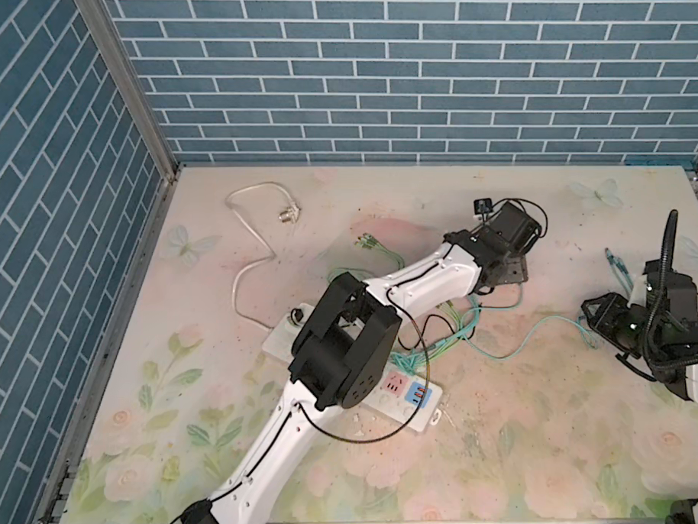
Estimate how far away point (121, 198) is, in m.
1.088
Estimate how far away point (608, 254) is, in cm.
109.0
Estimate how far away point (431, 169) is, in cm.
124.5
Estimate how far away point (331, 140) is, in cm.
123.1
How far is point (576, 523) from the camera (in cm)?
80.2
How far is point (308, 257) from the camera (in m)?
1.089
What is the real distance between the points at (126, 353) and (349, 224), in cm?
45.5
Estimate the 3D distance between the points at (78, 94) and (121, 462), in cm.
59.9
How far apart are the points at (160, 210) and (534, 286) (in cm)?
81.2
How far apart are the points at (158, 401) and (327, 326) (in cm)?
45.3
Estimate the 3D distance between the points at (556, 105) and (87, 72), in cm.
88.1
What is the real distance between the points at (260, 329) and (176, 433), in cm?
20.1
